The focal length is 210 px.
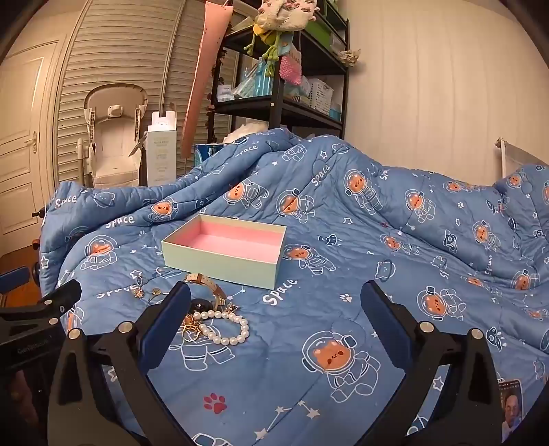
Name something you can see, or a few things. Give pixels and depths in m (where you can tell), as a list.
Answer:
- small ring (156, 292)
- gold watch (207, 282): 0.243 m
- small gold brooch (138, 292): 0.256 m
- pearl bracelet (223, 328)

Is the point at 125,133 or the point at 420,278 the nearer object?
the point at 420,278

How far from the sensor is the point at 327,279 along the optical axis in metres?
0.351

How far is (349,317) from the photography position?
269 mm

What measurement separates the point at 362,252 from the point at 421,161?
1092 millimetres

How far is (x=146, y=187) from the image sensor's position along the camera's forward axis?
47.6 cm

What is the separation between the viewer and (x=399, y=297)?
0.302 metres

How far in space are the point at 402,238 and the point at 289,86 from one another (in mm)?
859

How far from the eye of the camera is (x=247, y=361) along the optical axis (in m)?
0.189

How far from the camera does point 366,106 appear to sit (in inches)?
48.57

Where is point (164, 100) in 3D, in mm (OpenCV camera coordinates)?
(-871, -960, 1314)

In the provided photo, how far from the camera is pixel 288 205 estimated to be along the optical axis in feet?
1.818

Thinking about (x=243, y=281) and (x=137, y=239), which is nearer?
(x=243, y=281)

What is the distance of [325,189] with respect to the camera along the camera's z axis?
0.563 m

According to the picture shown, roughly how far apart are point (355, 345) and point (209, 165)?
0.616m

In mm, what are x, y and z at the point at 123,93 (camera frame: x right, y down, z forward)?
(-1026, -868, 961)

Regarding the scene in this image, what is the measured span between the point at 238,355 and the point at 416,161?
56.89 inches
